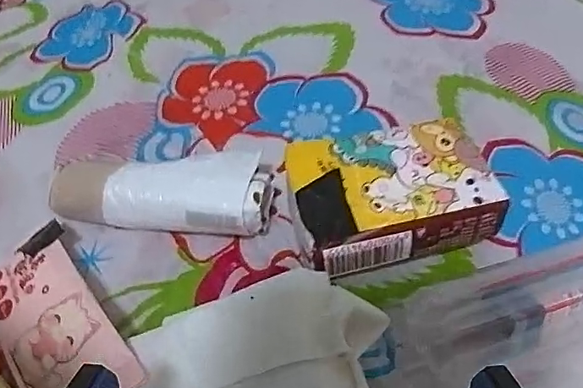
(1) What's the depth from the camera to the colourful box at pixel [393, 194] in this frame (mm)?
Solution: 178 mm
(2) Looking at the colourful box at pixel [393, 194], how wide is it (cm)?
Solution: 5.0 cm
